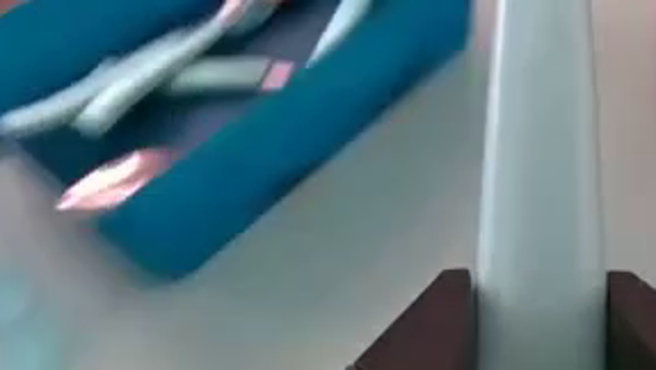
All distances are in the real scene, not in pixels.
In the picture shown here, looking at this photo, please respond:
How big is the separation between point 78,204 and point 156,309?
7.3cm

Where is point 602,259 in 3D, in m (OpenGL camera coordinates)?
(0.038, -0.010, -0.097)

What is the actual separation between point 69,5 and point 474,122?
25.0cm

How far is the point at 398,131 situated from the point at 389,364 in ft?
1.112

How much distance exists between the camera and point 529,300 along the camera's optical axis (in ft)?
0.307

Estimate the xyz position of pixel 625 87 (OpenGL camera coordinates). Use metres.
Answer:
(0.165, 0.054, -0.391)

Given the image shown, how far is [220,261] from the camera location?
0.380 metres

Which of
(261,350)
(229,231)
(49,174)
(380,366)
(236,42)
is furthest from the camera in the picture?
(236,42)

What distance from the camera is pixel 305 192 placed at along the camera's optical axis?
0.396 m

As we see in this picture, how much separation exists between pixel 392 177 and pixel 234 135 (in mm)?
87

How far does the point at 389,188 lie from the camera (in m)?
0.384

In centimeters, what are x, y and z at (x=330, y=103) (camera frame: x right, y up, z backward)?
(0.3, 4.1, -38.3)

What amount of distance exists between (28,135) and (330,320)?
0.213m

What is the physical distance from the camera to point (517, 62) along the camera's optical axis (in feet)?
0.374

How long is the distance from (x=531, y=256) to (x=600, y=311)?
1.2 cm

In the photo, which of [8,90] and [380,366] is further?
[8,90]

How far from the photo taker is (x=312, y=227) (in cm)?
37.9

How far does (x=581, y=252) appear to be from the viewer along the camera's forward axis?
96mm

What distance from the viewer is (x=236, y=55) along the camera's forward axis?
485 millimetres

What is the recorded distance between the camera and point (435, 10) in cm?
40.2

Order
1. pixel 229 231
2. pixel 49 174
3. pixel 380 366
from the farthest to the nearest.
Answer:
pixel 49 174 > pixel 229 231 > pixel 380 366

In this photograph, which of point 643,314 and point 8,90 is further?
point 8,90

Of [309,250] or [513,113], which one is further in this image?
[309,250]
